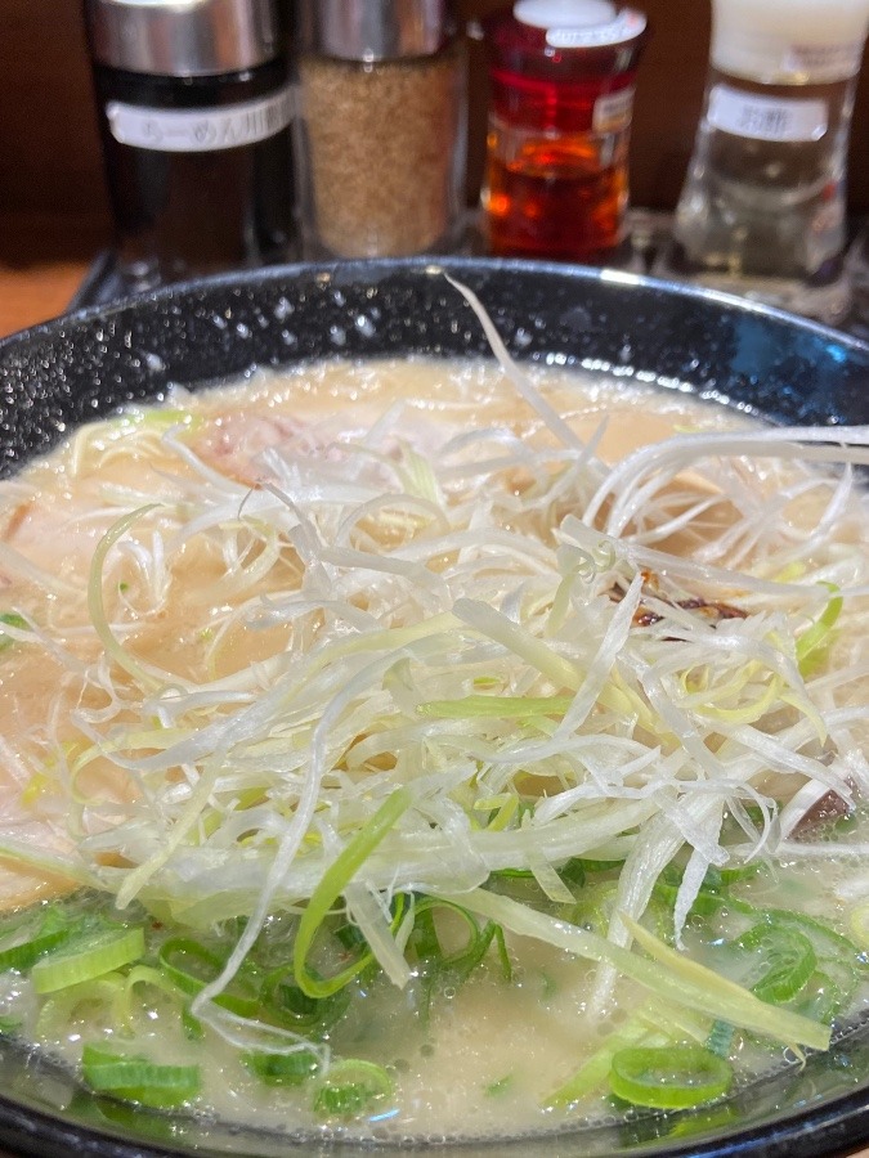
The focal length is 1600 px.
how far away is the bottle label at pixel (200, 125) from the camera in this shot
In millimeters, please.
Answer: 450
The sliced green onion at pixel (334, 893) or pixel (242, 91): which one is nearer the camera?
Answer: sliced green onion at pixel (334, 893)
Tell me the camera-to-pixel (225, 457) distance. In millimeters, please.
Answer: 385
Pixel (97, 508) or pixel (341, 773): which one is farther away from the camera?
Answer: pixel (97, 508)
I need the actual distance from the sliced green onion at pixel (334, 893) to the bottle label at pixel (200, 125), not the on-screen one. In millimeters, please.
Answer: 260
